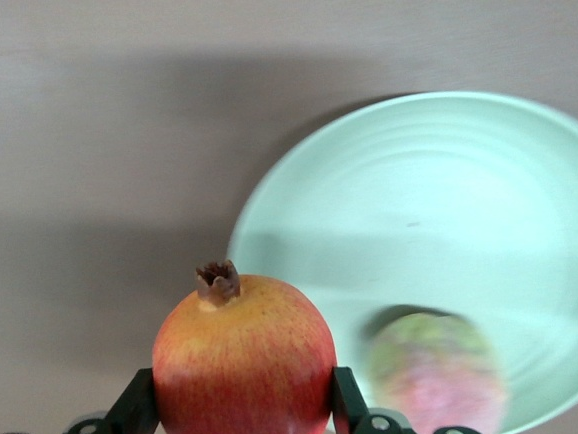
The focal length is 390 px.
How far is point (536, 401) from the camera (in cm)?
23.7
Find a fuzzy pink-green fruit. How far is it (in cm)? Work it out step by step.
Position in the image: (435, 374)
Edge pixels: (371, 376), (500, 374)
Apparent span = √((500 − 371)² + (376 − 374)²) = 129 px
Real span ≈ 6.7 cm
Depth = focal length × real span / apparent span = 390 × 6.7 / 129 = 20.3 cm
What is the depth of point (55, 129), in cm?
24.2
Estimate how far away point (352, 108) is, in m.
0.21
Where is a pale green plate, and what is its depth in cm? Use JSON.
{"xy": [442, 200], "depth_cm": 21.7}
